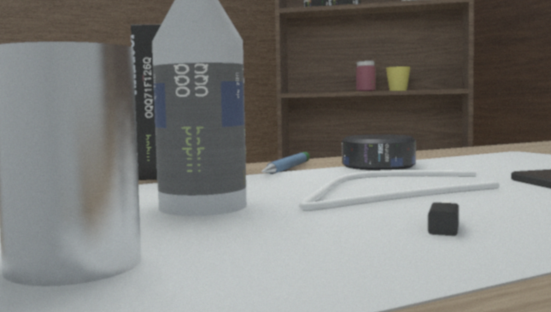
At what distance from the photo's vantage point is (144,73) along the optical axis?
57.4cm

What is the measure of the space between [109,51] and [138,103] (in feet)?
1.061

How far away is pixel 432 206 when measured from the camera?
0.351 meters

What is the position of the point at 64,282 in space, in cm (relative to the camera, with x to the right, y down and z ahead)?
(-9.8, 5.8, 25.5)

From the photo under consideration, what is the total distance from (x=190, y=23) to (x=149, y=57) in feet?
0.632

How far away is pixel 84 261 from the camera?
10.13 inches

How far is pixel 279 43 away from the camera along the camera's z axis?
1989mm

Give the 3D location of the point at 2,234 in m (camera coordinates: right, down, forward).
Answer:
(-0.131, 0.038, 0.263)

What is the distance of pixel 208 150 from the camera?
39.9 centimetres

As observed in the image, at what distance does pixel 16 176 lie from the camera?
251mm

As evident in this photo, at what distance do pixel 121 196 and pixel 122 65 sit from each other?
0.209 feet

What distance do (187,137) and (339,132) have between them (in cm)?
177.1

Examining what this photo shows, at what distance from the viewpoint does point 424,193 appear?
1.517 feet

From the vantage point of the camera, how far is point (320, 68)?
2126 millimetres

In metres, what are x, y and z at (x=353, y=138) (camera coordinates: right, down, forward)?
(0.090, -0.021, 0.648)

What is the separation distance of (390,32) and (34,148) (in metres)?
1.946

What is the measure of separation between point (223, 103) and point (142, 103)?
20.4cm

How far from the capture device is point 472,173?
563mm
